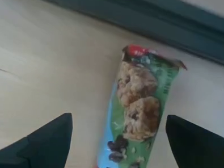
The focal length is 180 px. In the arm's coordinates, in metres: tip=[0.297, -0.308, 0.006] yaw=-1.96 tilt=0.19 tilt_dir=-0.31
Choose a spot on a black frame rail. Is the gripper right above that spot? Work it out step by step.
Black frame rail: pixel (178, 26)
Where the gripper would land: (120, 123)
Error right in the image ≈ 0.031 m
Error up in the image ≈ 0.057 m
Image right, in the arm's axes = (cos(yaw), sin(yaw)) = (cos(-1.96), sin(-1.96)) = (-0.379, -0.925)
Image up, in the arm's axes = (-sin(yaw), cos(yaw)) = (0.925, -0.379)
Move = error right × image right + error up × image up = 0.031 × (-0.379, -0.925) + 0.057 × (0.925, -0.379) = (0.041, -0.050) m
Goal = tip + move = (0.297, -0.308) + (0.041, -0.050) = (0.338, -0.358) m
Distance to move = √(0.041² + (-0.050)²) = 0.065 m
Lined up (within 0.02 m)? 0.065 ≥ 0.02, so no
